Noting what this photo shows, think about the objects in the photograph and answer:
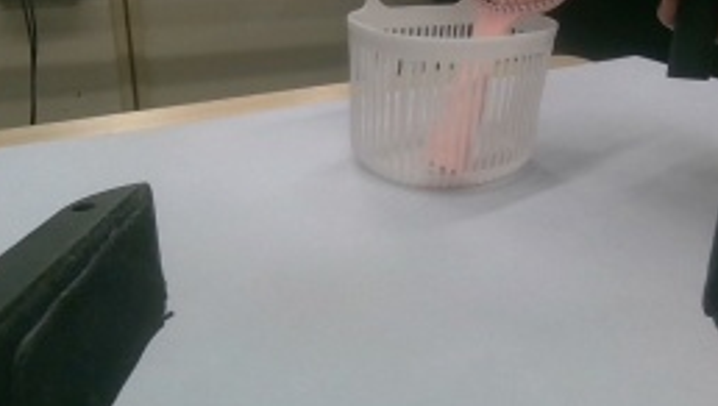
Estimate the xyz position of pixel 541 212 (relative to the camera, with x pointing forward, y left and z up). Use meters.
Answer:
(0.348, -0.106, -0.005)

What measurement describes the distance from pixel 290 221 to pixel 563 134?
0.242 meters

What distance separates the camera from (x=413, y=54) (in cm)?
32.2

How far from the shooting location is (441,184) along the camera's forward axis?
0.364m

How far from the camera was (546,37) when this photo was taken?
13.79 inches

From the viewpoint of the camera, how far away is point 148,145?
0.399 meters

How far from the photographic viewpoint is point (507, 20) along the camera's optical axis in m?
0.375

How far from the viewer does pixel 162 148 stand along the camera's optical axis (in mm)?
398

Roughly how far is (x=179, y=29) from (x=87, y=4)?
0.225m

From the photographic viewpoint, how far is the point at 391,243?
1.026 feet

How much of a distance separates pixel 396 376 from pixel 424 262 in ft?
0.258

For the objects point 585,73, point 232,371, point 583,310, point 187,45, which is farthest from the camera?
point 187,45

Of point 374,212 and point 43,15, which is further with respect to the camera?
point 43,15

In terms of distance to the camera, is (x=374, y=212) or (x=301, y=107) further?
(x=301, y=107)

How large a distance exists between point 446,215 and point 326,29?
1.428m

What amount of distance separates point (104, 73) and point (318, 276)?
132.0 cm

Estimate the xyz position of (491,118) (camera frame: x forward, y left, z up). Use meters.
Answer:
(0.348, -0.077, 0.050)

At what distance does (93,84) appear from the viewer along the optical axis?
1.419 m

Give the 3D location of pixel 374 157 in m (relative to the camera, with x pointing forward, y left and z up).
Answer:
(0.374, -0.010, 0.029)

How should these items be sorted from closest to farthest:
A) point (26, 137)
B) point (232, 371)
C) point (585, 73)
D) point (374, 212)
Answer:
point (232, 371)
point (374, 212)
point (26, 137)
point (585, 73)

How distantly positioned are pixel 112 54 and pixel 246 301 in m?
1.320

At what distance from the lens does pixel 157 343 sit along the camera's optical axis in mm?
241

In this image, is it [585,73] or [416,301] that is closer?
[416,301]
